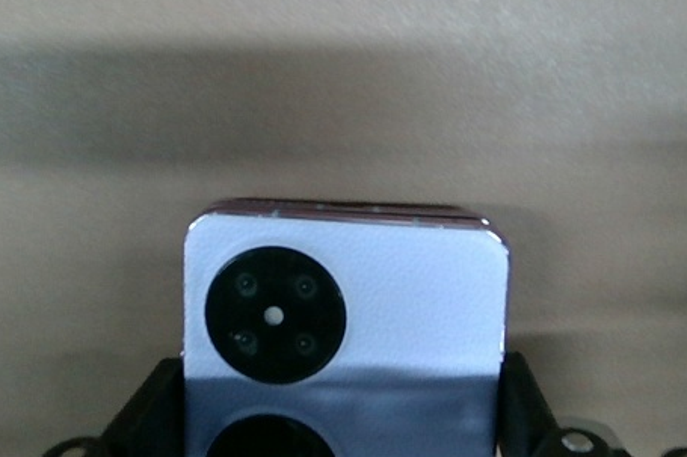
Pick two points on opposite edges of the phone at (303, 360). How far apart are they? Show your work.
Real span ≈ 7.0 cm
Edges: (184, 359), (500, 363)
Span in pixels = √((500 − 184)² + (363 − 359)²) = 316 px
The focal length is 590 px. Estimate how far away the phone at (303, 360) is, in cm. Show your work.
Depth = focal length × real span ÷ span in pixels = 590 × 7.0 ÷ 316 = 13.1 cm
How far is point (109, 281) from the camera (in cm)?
14.3
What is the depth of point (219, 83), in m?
0.137
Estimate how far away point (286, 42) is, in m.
0.137
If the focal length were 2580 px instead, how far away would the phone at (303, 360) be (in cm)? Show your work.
Depth = focal length × real span ÷ span in pixels = 2580 × 7.0 ÷ 316 = 57.2 cm
